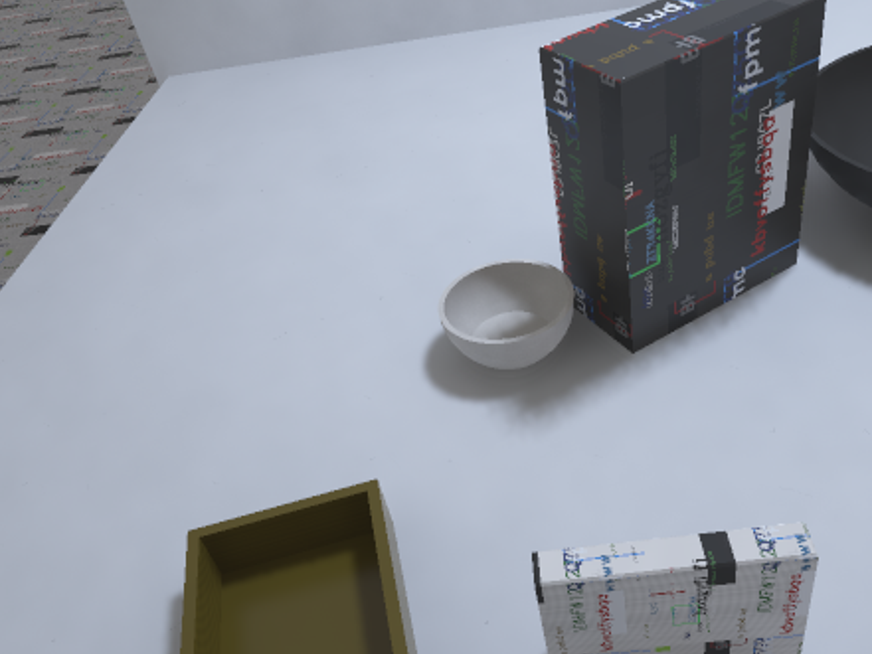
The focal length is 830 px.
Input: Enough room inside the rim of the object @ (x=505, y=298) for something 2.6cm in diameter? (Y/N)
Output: Y
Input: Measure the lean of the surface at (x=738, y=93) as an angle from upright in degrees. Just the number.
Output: 0
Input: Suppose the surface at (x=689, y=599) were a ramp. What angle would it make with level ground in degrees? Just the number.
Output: 90
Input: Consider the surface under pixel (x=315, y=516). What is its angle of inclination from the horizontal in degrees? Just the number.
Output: 89
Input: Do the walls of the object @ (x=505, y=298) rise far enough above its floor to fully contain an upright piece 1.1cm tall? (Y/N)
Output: Y
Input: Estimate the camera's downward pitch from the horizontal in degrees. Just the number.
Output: 38
